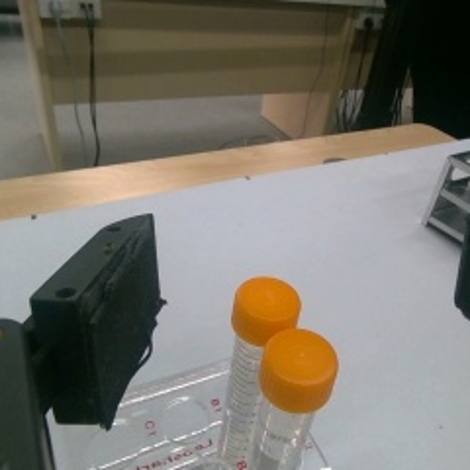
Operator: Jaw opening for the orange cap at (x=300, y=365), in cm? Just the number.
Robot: 2.0
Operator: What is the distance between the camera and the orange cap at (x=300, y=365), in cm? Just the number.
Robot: 11.1
